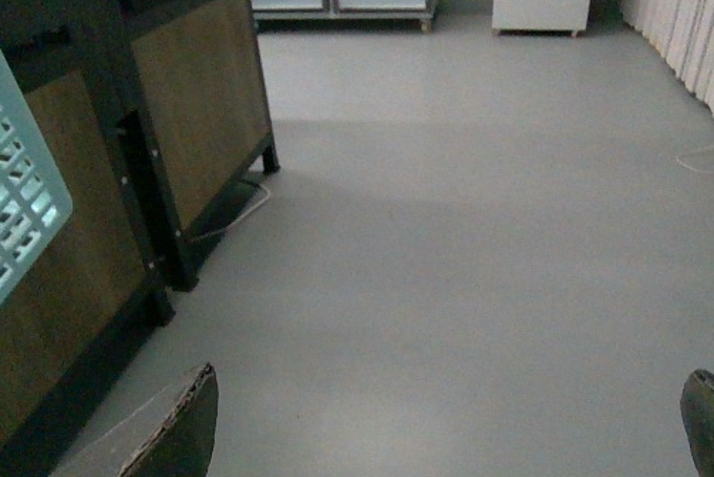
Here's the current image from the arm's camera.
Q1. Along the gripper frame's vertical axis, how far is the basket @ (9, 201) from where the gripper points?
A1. Down: 8 cm.

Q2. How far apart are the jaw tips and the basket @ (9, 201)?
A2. 38 cm.

